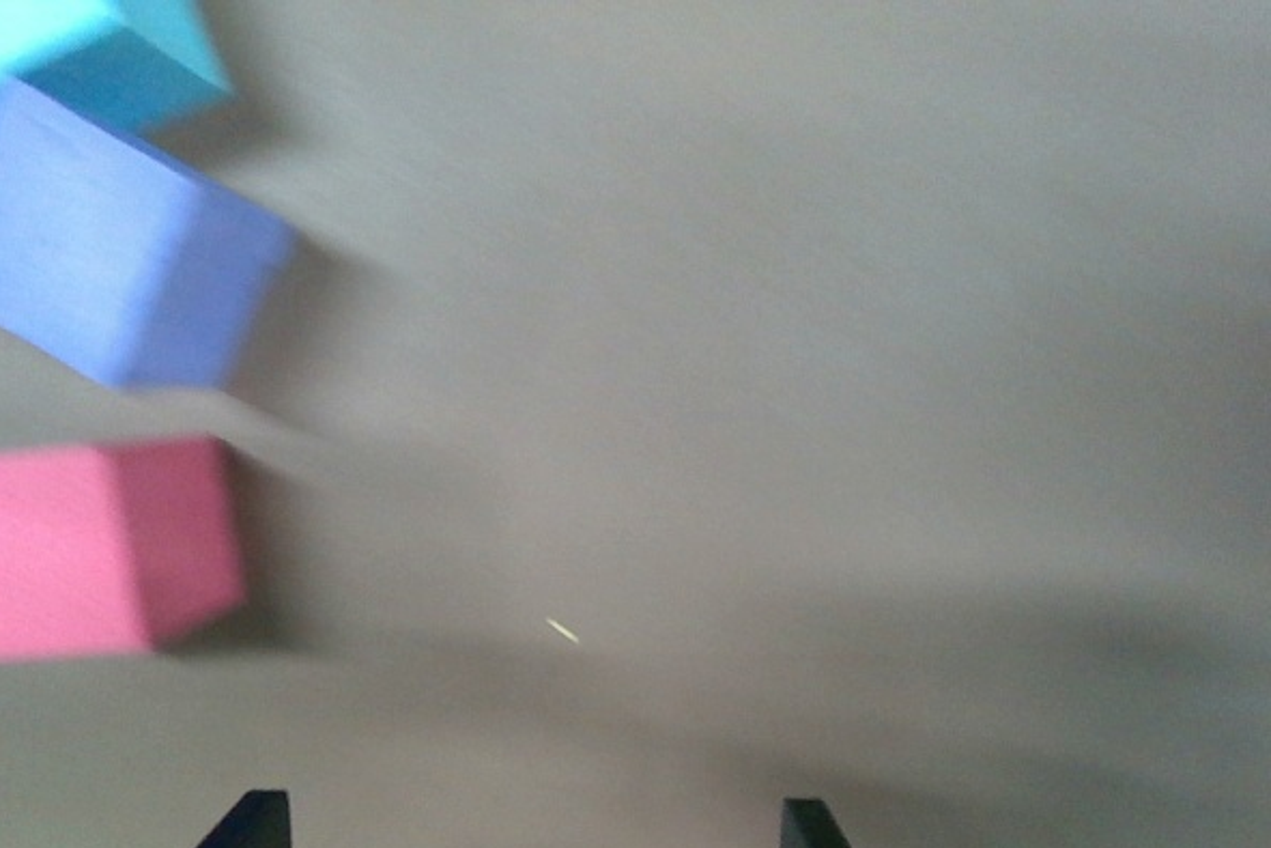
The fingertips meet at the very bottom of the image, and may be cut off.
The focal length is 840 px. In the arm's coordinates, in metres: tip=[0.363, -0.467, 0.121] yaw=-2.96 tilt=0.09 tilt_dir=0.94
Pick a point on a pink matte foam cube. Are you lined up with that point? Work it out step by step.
Pink matte foam cube: pixel (74, 549)
Where the gripper would land: (584, 648)
Offset right in the picture ≈ -0.143 m
Offset up in the picture ≈ 0.046 m
Picture right, in the arm's axes = (cos(yaw), sin(yaw)) = (cos(-2.96), sin(-2.96)) = (-0.984, -0.181)
Picture up, in the arm's axes = (-sin(yaw), cos(yaw)) = (0.181, -0.984)
Move = offset right × picture right + offset up × picture up = -0.143 × (-0.984, -0.181) + 0.046 × (0.181, -0.984) = (0.149, -0.019) m
Goal = tip + move = (0.363, -0.467) + (0.149, -0.019) = (0.512, -0.486) m
Length of the move = √(0.149² + (-0.019)²) = 0.150 m
Lined up (within 0.02 m)? 0.150 ≥ 0.02, so no
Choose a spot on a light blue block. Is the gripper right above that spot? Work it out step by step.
Light blue block: pixel (136, 65)
Where the gripper would land: (584, 648)
Offset right in the picture ≈ -0.127 m
Offset up in the picture ≈ 0.186 m
Picture right, in the arm's axes = (cos(yaw), sin(yaw)) = (cos(-2.96), sin(-2.96)) = (-0.984, -0.181)
Picture up, in the arm's axes = (-sin(yaw), cos(yaw)) = (0.181, -0.984)
Move = offset right × picture right + offset up × picture up = -0.127 × (-0.984, -0.181) + 0.186 × (0.181, -0.984) = (0.159, -0.160) m
Goal = tip + move = (0.363, -0.467) + (0.159, -0.160) = (0.522, -0.627) m
Length of the move = √(0.159² + (-0.160)²) = 0.226 m
Lined up (within 0.02 m)? 0.226 ≥ 0.02, so no
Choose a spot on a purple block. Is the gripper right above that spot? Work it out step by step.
Purple block: pixel (93, 246)
Where the gripper would land: (584, 648)
Offset right in the picture ≈ -0.126 m
Offset up in the picture ≈ 0.129 m
Picture right, in the arm's axes = (cos(yaw), sin(yaw)) = (cos(-2.96), sin(-2.96)) = (-0.984, -0.181)
Picture up, in the arm's axes = (-sin(yaw), cos(yaw)) = (0.181, -0.984)
Move = offset right × picture right + offset up × picture up = -0.126 × (-0.984, -0.181) + 0.129 × (0.181, -0.984) = (0.147, -0.104) m
Goal = tip + move = (0.363, -0.467) + (0.147, -0.104) = (0.510, -0.571) m
Length of the move = √(0.147² + (-0.104)²) = 0.180 m
Lined up (within 0.02 m)? 0.180 ≥ 0.02, so no
